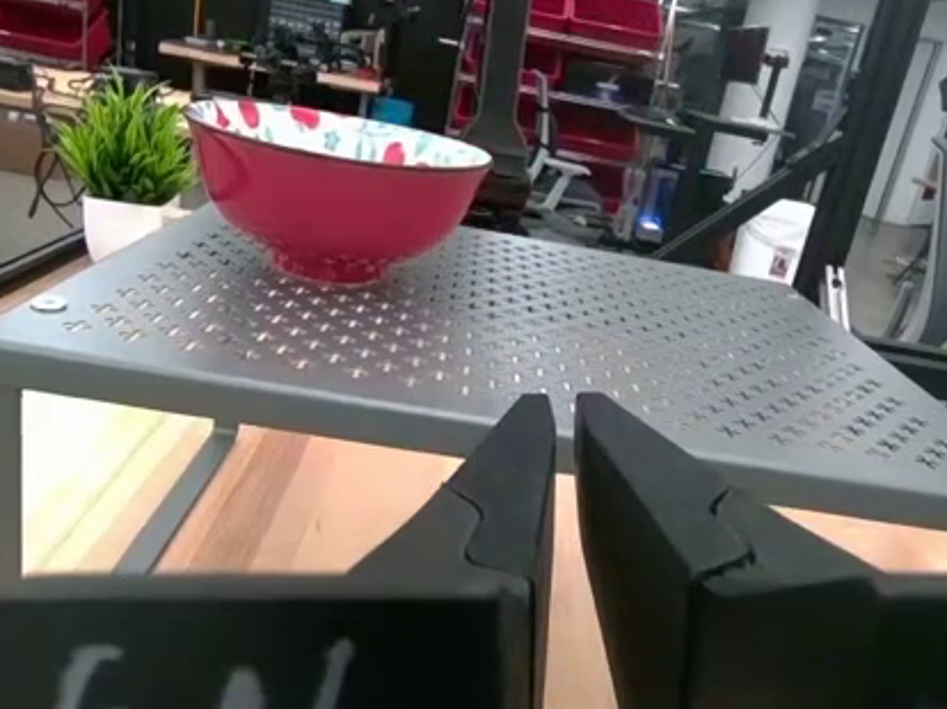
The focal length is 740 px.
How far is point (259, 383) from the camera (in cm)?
19.7
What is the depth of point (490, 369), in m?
0.235
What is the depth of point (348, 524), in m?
0.394
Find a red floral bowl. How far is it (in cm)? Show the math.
Position in the image: (348, 190)
Edge pixels: (202, 173), (459, 222)
Span in pixels = √((459 − 202)² + (222 − 173)²) = 262 px
Actual span ≈ 9.1 cm
Depth = focal length × actual span ÷ span in pixels = 740 × 9.1 ÷ 262 = 25.7 cm
